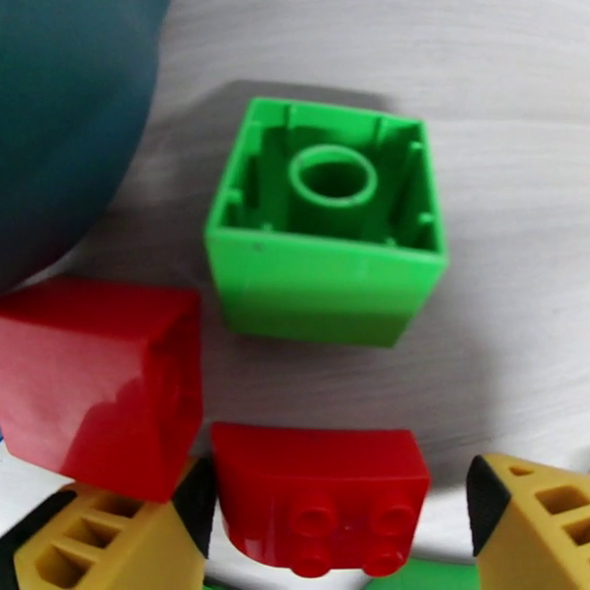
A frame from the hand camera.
### The upturned green lego located at x=330, y=251 is the target. How far do I shift sideways and vertically to align? Use cm. Count right and down as positive.
(-0.2, -6.5)

### how far left-right is the studded red lego located at x=320, y=495 relative to the hand
Use cm. Use signs: + is right.
-0.3

